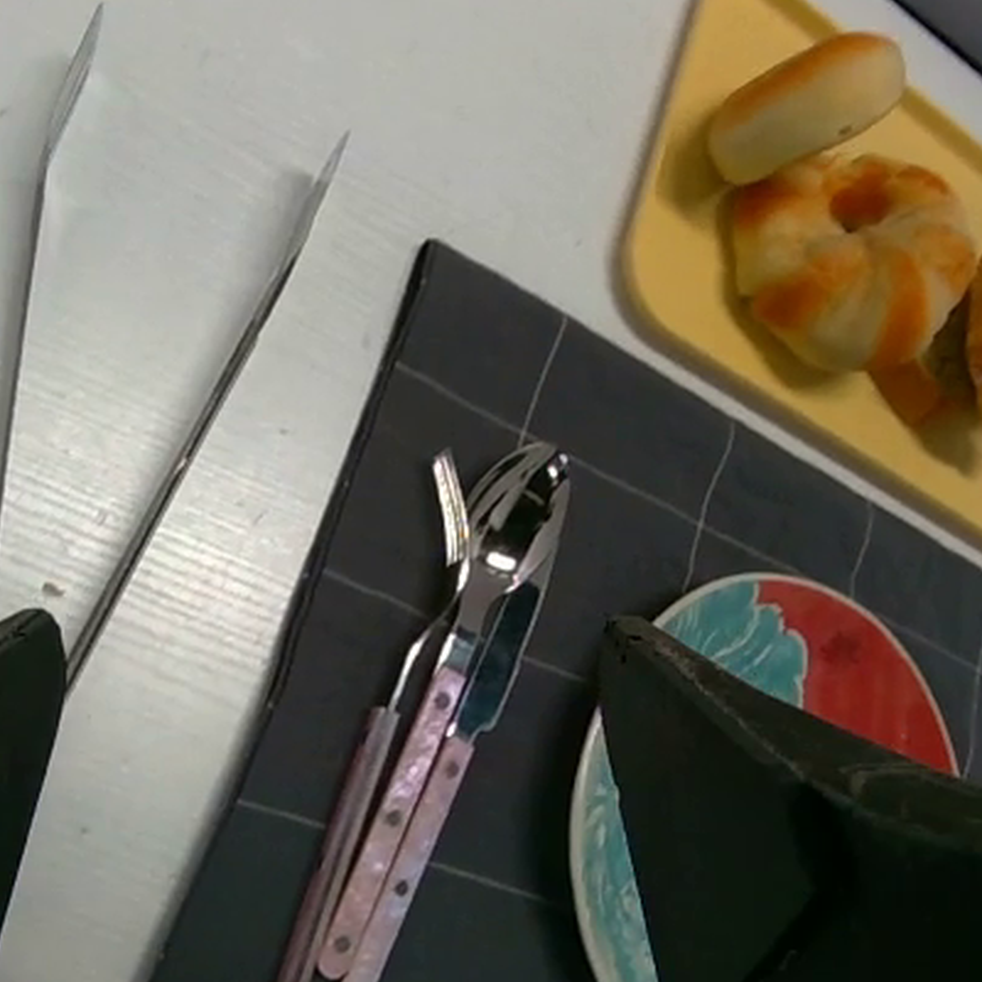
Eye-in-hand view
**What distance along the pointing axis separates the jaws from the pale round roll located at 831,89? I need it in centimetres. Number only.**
31.0

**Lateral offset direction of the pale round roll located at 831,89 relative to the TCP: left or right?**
right

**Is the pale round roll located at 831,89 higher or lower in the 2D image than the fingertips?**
higher

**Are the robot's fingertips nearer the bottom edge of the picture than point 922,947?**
no

